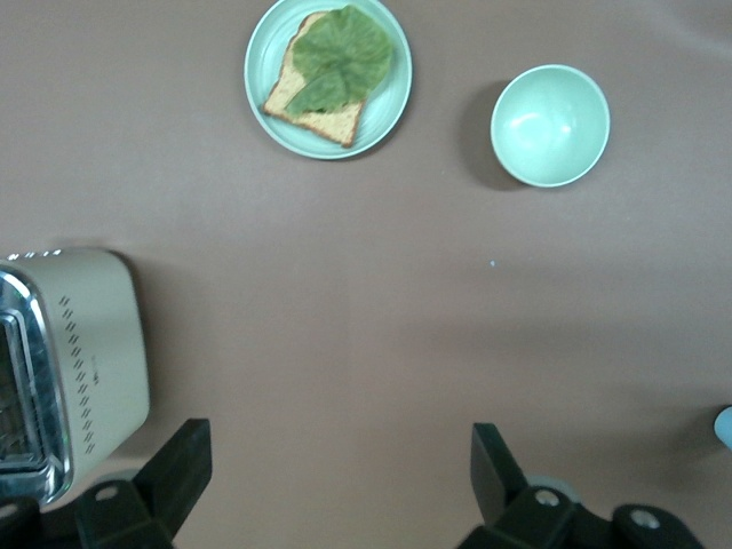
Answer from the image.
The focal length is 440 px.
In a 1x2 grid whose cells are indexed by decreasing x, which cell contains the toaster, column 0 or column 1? column 1
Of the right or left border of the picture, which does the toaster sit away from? right
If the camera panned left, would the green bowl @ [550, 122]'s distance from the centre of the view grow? yes
